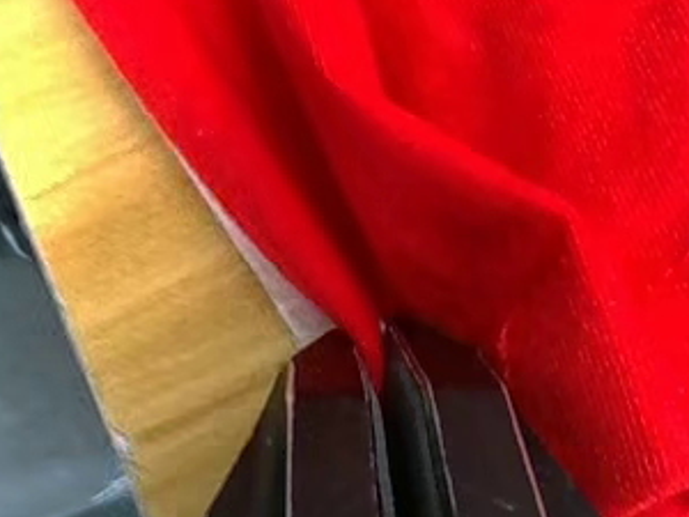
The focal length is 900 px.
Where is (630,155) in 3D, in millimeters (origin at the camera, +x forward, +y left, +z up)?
(93, -29, 11)

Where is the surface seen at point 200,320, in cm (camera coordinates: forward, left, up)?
(10.4, 1.7, -0.7)

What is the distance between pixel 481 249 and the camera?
87 millimetres

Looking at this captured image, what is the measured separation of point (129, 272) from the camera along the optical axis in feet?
0.351

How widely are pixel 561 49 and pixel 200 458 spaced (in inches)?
2.35

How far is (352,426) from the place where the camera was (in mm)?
74

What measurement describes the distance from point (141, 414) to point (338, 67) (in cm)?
4.5

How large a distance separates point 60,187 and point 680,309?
7.3 cm

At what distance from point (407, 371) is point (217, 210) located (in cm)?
3.8

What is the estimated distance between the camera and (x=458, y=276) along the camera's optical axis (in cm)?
8.8

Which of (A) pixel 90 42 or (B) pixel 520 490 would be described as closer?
(B) pixel 520 490

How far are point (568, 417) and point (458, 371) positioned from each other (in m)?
0.012

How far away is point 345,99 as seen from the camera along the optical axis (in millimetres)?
95

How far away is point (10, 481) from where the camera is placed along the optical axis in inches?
11.20

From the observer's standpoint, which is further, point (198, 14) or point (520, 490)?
point (198, 14)

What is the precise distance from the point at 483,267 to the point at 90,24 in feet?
0.191

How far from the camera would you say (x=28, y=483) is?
0.955ft

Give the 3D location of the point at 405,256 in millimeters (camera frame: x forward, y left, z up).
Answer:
(92, -6, 0)

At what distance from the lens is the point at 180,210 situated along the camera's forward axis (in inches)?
4.24

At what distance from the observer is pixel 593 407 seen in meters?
0.079
